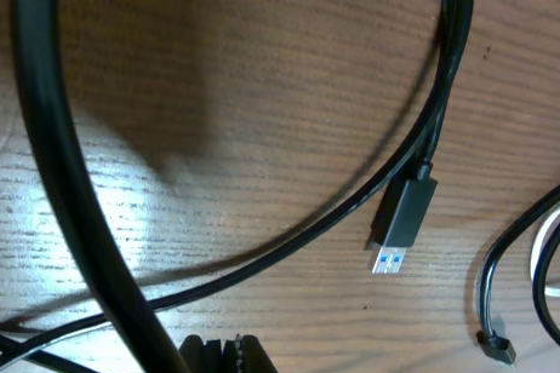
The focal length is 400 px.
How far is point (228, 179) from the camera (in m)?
0.12
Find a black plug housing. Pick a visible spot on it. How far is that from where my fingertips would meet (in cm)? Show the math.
Where the fingertips would meet: at (220, 357), depth: about 9.5 cm
Black plug housing: at (496, 345), depth: about 22.3 cm
Forward = object depth - fingertip depth = 22.3 - 9.5 = 12.8 cm
Right of the fingertips: about 15.7 cm
Down from the fingertips: about 3.9 cm
Straight-line distance = sqrt(forward^2 + right^2 + down^2) = sqrt(12.8^2 + 15.7^2 + 3.9^2) = 20.6 cm
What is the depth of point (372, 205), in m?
0.15
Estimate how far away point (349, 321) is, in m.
0.18
